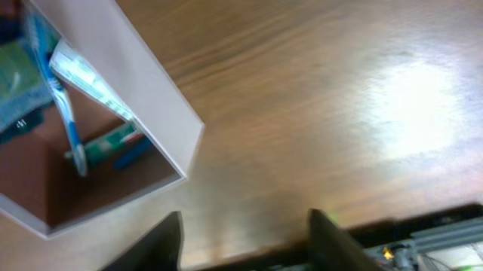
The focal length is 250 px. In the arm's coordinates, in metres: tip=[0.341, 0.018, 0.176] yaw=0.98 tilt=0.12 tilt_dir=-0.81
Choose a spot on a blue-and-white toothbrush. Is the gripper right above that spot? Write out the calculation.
Blue-and-white toothbrush: at (35, 27)
Where the gripper would land: (245, 75)
Offset right in the image ≈ -0.179 m
Offset up in the image ≈ 0.050 m
Image right, in the arm's axes = (cos(yaw), sin(yaw)) = (cos(0.98), sin(0.98)) = (0.557, 0.830)
Image up, in the arm's axes = (-sin(yaw), cos(yaw)) = (-0.830, 0.557)
Move = offset right × image right + offset up × image up = -0.179 × (0.557, 0.830) + 0.050 × (-0.830, 0.557) = (-0.141, -0.121) m
New position = tip + move = (0.341, 0.018) + (-0.141, -0.121) = (0.200, -0.103) m
Distance to move = √((-0.141)² + (-0.121)²) = 0.186 m
Lined up (within 0.02 m)? 0.186 ≥ 0.02, so no
